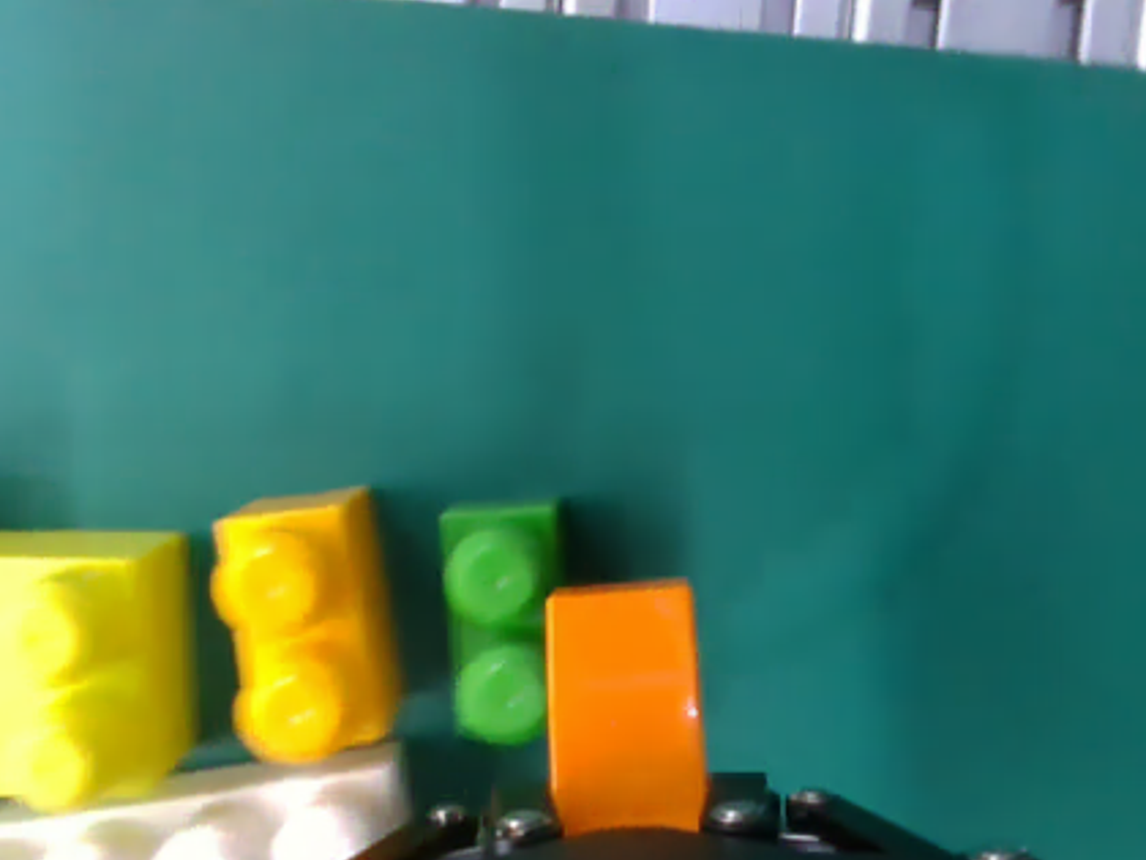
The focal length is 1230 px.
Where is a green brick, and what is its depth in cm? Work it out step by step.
Position in the image: (497, 536)
Endpoints: (498, 507), (509, 744)
Apparent size = √((509 − 498)² + (744 − 507)²) = 237 px
Actual size ≈ 6.3 cm
Depth = focal length × actual size ÷ apparent size = 1230 × 6.3 ÷ 237 = 32.7 cm
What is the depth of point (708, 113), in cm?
33.7
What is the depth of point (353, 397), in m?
0.346
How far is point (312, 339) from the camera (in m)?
0.343
